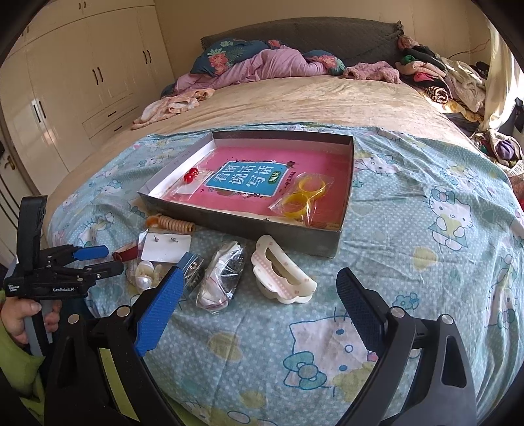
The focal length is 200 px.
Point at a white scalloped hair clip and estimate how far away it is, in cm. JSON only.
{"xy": [282, 279], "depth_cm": 17.2}
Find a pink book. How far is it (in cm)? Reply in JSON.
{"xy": [242, 179], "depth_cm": 30.9}
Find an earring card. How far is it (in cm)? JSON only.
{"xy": [167, 247], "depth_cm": 22.7}
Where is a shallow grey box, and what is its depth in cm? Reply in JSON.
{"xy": [249, 226], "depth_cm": 20.7}
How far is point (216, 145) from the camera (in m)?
0.432
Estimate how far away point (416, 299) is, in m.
0.138
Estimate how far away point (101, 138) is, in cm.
156.9
